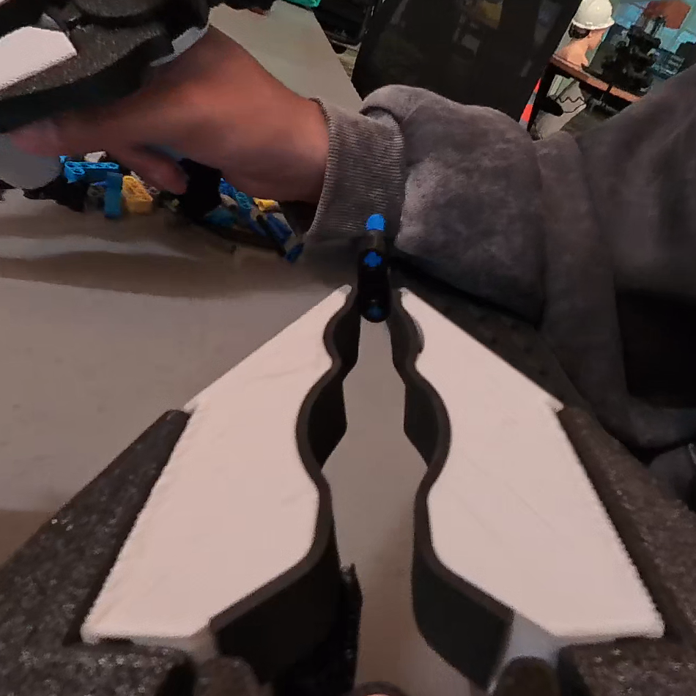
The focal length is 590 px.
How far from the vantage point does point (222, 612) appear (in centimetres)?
6.6

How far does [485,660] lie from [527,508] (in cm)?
1.9

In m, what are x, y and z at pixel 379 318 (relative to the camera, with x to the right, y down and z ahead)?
(0.008, -0.007, 0.142)

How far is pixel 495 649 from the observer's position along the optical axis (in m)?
0.068

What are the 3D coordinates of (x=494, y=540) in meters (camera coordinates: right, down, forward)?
(0.019, 0.024, 0.073)

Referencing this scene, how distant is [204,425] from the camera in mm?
93

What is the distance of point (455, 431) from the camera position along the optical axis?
0.296 ft

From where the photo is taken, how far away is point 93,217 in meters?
0.337

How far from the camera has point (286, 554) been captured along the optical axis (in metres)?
0.072

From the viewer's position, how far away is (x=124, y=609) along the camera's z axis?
6.7 centimetres

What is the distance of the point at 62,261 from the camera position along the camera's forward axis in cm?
29.6

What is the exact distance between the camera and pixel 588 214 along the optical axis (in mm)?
337

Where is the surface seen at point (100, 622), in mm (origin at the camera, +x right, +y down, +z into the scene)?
(-27, 30, 66)
